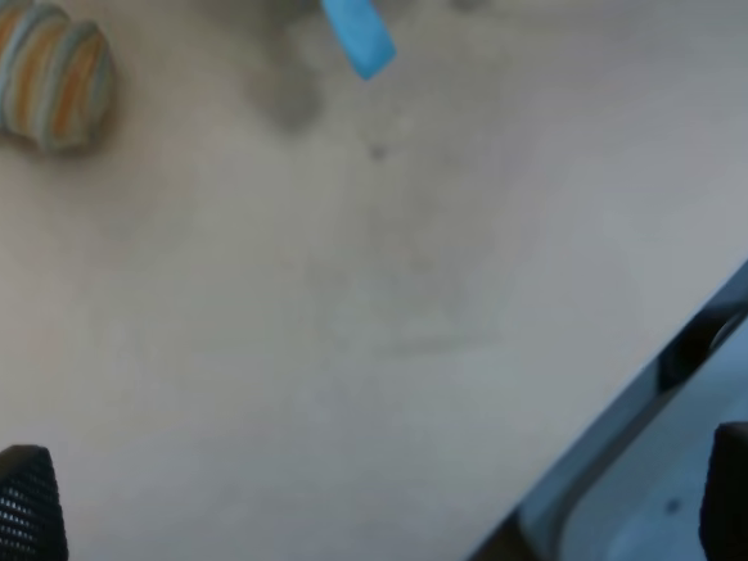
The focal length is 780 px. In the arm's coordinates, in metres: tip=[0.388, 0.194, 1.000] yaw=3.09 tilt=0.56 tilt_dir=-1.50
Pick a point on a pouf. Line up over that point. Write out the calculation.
Pouf: pixel (30, 72)
Going straight down, the gripper lands at: (412, 442)
Offset right in the picture ≈ -0.161 m
Offset up in the picture ≈ 0.169 m
Picture right, in the arm's axes = (cos(yaw), sin(yaw)) = (cos(3.09), sin(3.09)) = (-0.999, 0.052)
Picture up, in the arm's axes = (-sin(yaw), cos(yaw)) = (-0.052, -0.999)
Move = offset right × picture right + offset up × picture up = -0.161 × (-0.999, 0.052) + 0.169 × (-0.052, -0.999) = (0.152, -0.177) m
New position = tip + move = (0.388, 0.194) + (0.152, -0.177) = (0.540, 0.017) m
Distance to move = √(0.152² + (-0.177)²) = 0.233 m
Lined up before the move (within 0.02 m)? 0.233 ≥ 0.02, so no
